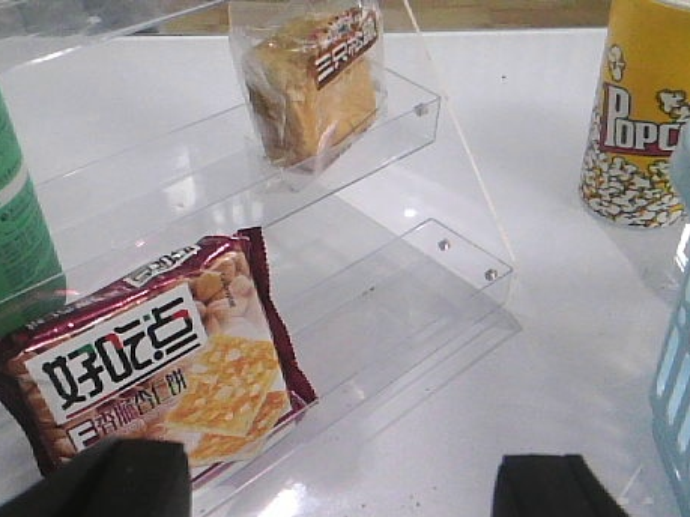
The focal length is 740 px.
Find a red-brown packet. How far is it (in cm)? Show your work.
Position in the image: (176, 353)
Edge pixels: (28, 435), (282, 322)
Size in pixels = √((282 - 28)² + (435 - 322)²) = 278 px
Actual size ≈ 13.7 cm
Distance from the camera = focal length × actual size / size in pixels = 740 × 13.7 / 278 = 36.5 cm
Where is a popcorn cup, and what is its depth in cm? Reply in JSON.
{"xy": [677, 56], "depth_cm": 47.4}
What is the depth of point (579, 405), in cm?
45.7
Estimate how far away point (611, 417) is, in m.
0.450
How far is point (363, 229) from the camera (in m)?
0.579
